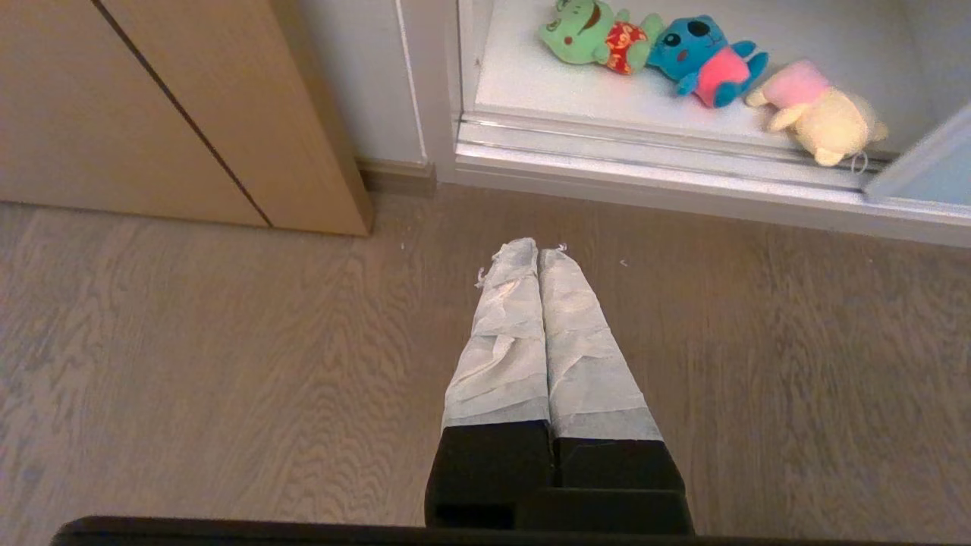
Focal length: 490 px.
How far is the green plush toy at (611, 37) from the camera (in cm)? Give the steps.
Physical span ≈ 17.7 cm
Endpoints: (549, 23), (651, 47)
Span in the image = sqrt((651 - 549)^2 + (47 - 23)^2) = 105 px
Distance from the camera = focal length * physical span / span in the image = 490 * 17.7 / 105 = 82.6 cm
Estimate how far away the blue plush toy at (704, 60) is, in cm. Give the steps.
Physical span ≈ 17.2 cm
Endpoints: (660, 35), (749, 87)
Span in the image = sqrt((749 - 660)^2 + (87 - 35)^2) = 103 px
Distance from the camera = focal length * physical span / span in the image = 490 * 17.2 / 103 = 81.8 cm
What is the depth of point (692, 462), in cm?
69.9
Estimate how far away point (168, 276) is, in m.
0.802
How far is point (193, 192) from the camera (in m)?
0.721
